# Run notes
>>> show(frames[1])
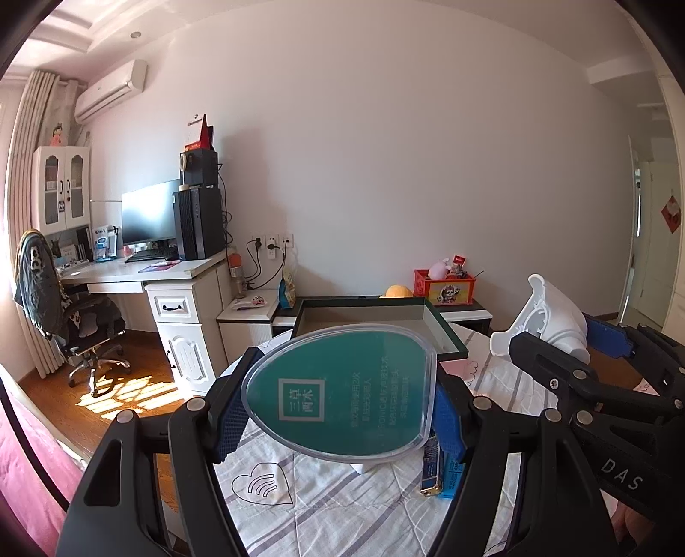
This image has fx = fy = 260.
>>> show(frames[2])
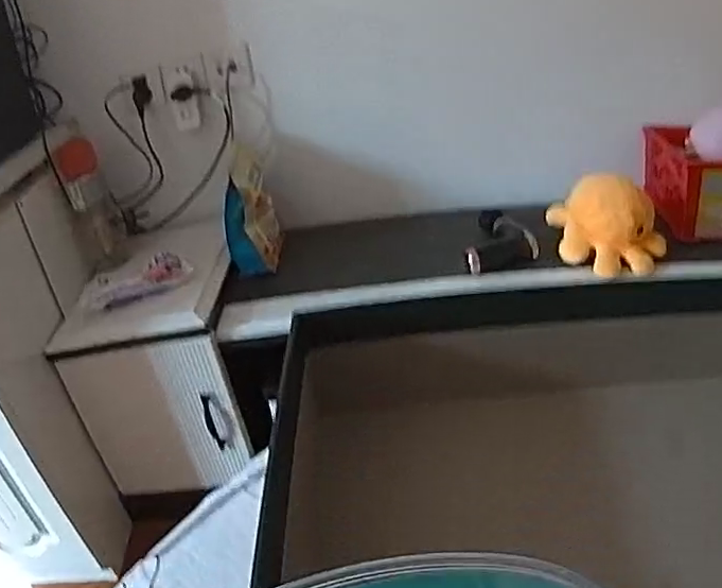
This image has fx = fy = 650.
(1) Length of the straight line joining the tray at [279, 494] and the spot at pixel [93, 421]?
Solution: My estimate is 39.6 inches.
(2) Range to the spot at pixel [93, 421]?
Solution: I'd estimate 42.7 inches.
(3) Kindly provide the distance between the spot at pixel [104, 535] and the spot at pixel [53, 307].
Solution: 17.0 inches
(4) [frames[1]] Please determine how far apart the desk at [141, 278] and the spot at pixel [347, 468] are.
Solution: 50.4 inches or so.
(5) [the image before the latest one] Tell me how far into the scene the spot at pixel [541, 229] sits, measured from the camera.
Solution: Depth: 59.2 inches.
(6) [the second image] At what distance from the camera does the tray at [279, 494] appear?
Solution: 7.8 inches from the camera.
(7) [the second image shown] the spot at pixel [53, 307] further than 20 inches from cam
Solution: yes
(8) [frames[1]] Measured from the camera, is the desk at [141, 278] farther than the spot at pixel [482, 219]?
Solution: no
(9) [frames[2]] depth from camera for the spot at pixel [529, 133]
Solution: 48.7 inches, roughly.
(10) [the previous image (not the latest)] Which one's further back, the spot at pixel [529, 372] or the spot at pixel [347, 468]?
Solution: The spot at pixel [347, 468] is further away.
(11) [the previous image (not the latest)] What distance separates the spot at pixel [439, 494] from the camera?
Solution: Roughly 7.5 inches from the viewpoint.
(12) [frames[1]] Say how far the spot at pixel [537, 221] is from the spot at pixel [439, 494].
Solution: approx 79.0 inches
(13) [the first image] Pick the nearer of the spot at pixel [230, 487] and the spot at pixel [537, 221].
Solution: I'd say the spot at pixel [230, 487].
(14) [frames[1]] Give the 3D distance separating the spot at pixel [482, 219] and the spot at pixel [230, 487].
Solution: Just about 70.8 inches.
